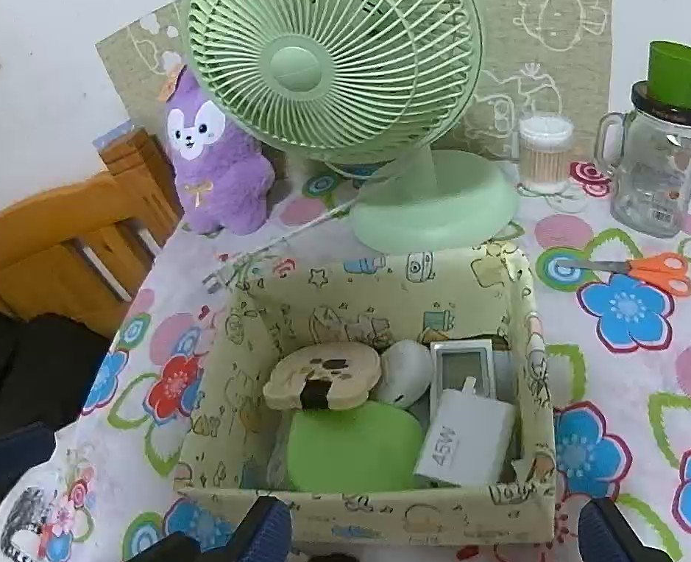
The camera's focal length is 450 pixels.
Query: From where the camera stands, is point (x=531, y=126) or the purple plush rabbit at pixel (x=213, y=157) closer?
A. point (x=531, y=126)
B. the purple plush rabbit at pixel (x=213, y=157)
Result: A
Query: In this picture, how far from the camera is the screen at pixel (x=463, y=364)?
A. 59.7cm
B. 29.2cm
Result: B
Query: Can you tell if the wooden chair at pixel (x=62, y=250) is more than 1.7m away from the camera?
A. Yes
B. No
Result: B
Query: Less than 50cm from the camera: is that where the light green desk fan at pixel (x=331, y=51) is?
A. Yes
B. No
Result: A
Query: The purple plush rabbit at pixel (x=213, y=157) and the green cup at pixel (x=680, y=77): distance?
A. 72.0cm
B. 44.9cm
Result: B
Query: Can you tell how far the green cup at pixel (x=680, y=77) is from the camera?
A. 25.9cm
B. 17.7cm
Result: A
